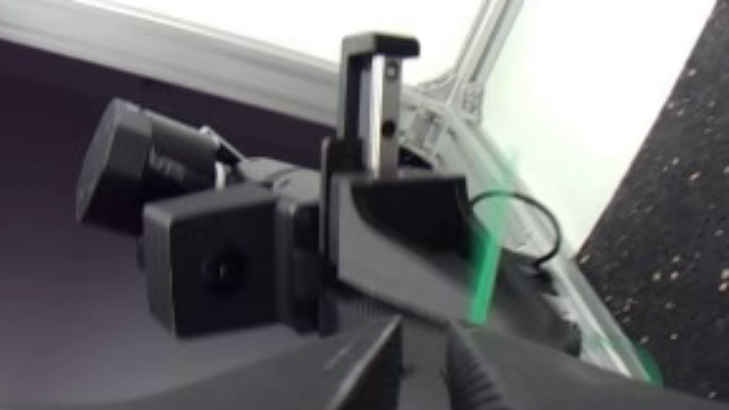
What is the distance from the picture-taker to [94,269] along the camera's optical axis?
1631mm

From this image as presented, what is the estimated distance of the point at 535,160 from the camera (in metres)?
0.608

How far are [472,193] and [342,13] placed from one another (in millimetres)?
296

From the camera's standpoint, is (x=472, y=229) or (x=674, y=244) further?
(x=674, y=244)

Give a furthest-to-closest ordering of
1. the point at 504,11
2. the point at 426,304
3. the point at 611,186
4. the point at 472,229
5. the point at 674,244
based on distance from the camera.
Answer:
1. the point at 504,11
2. the point at 611,186
3. the point at 674,244
4. the point at 472,229
5. the point at 426,304

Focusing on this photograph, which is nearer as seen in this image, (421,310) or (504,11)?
(421,310)

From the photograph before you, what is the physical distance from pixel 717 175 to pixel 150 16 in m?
0.647

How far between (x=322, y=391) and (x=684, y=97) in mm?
428

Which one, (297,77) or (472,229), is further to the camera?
(297,77)

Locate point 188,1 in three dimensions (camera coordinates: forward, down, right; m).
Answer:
(0.695, -0.261, -0.235)

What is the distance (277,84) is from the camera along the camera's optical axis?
0.731 metres

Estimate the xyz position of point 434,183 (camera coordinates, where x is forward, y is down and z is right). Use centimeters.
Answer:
(18.8, -0.7, 2.3)

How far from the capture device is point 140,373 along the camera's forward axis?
1.404m

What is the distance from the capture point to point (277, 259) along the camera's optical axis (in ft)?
0.662

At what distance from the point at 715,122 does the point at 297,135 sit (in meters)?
2.482

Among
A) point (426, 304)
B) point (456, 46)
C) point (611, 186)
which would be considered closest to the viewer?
point (426, 304)

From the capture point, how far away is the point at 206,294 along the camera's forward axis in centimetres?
19.2

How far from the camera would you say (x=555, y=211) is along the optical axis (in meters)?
0.551

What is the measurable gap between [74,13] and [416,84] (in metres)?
0.478

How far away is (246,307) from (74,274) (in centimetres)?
162.1

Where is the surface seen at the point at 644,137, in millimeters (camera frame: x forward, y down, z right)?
(449, -56, 238)

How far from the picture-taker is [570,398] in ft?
0.203

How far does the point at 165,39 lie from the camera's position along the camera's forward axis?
26.68 inches
